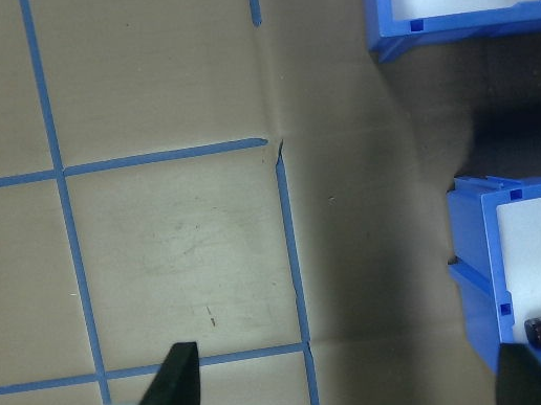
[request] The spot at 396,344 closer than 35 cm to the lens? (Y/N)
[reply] N
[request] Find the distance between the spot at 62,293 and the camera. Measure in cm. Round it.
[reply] 56 cm
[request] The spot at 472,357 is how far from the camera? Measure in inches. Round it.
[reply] 21 in
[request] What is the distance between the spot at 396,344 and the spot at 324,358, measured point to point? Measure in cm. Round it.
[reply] 8 cm
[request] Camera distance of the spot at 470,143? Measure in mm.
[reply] 517 mm
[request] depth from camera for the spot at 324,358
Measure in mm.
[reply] 555 mm
